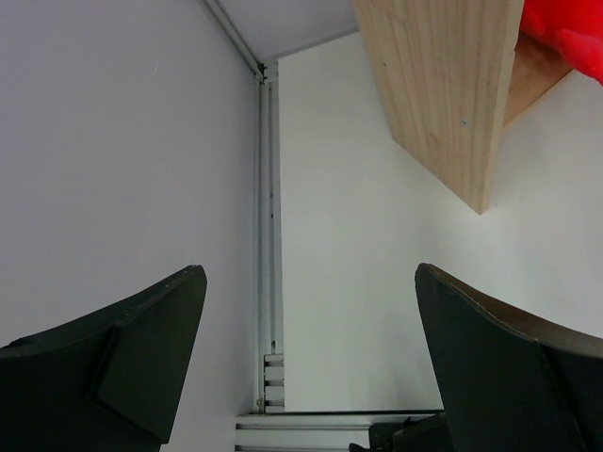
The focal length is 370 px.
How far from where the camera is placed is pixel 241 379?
1.972 feet

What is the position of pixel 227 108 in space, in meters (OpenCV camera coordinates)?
(-0.152, -0.228, 0.709)

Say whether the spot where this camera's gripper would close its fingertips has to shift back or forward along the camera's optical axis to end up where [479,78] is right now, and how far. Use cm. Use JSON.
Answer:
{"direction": "forward", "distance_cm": 15.8}

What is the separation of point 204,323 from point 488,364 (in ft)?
1.67

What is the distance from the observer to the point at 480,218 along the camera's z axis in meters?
0.54

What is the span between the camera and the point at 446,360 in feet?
0.37

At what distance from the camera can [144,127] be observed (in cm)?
48.9

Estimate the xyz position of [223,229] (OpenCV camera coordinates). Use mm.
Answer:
(-141, 5, 630)

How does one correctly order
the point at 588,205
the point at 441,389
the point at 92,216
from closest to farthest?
the point at 441,389 < the point at 92,216 < the point at 588,205

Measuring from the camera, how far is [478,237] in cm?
53.5

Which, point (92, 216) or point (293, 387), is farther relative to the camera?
point (293, 387)

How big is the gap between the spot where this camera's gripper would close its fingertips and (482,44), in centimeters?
23.8

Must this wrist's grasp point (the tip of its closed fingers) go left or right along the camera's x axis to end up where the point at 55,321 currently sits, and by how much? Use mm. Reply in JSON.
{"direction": "left", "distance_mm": 232}

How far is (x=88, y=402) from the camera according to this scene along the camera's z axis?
0.244 feet

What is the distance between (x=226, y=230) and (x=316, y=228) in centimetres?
15.4

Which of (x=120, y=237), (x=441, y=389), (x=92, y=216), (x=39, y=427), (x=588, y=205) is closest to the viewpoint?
(x=39, y=427)

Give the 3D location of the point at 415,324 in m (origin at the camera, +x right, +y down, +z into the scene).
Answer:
(0.158, 0.141, 0.528)

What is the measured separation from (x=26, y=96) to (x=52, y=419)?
1.273ft

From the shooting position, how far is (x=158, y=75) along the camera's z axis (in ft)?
1.75

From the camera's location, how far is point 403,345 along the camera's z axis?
0.52 m

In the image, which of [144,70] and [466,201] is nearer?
[144,70]

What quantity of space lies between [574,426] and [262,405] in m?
0.60

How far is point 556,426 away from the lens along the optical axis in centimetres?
6.4

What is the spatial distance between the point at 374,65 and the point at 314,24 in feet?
1.21

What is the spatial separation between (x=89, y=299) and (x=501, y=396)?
39.5 centimetres

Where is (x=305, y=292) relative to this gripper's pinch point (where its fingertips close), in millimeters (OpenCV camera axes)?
(-2, 89, 456)

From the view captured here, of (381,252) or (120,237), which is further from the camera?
(381,252)
